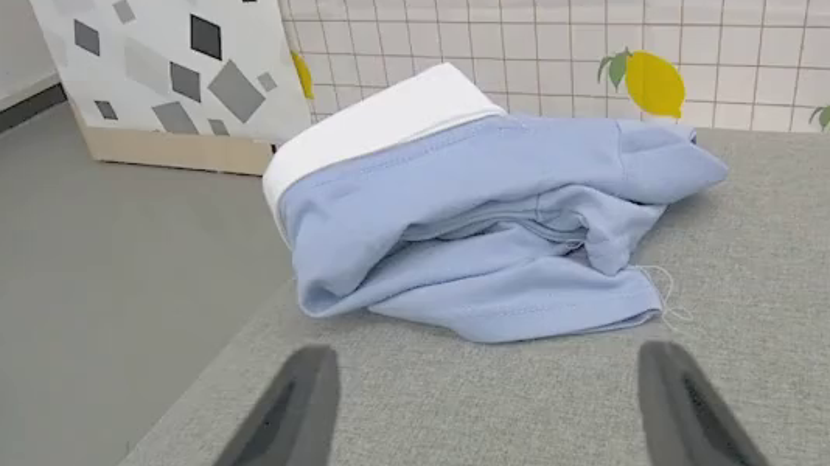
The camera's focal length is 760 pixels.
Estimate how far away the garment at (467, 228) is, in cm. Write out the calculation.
True span ≈ 19.0 cm
Edges: (283, 228), (650, 228)
Span in the image = 650 - 283 = 367 px
Depth = focal length × true span / span in the image = 760 × 19.0 / 367 = 39.3 cm
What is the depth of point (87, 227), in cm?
137.7
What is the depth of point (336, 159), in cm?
39.3
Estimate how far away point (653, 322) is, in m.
0.360
